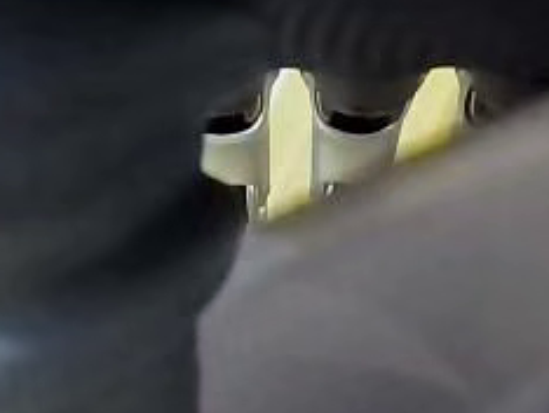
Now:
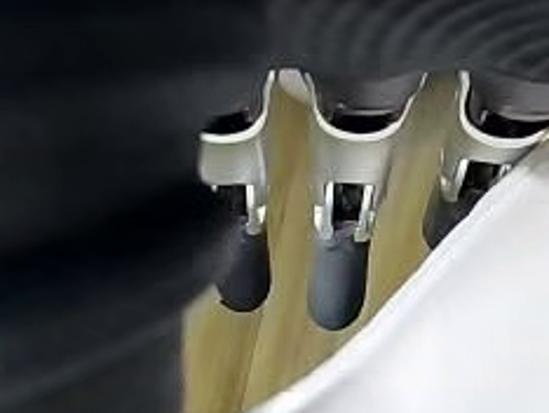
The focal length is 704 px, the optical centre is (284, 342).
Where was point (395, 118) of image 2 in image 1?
on the gripper
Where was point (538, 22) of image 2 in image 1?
on the gripper
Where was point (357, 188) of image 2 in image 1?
on the gripper
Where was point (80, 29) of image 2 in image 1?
on the gripper
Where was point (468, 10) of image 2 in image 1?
on the gripper
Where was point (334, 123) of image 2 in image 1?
on the gripper
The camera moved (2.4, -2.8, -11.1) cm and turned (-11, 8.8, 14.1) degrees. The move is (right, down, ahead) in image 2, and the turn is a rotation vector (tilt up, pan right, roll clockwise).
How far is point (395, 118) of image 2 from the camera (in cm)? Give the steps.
Same point in image 1: it moves with the camera, so can't triangulate
Estimated depth ≈ 12.4 cm
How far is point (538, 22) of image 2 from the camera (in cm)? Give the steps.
Same point in image 1: it moves with the camera, so can't triangulate
Estimated depth ≈ 8.3 cm
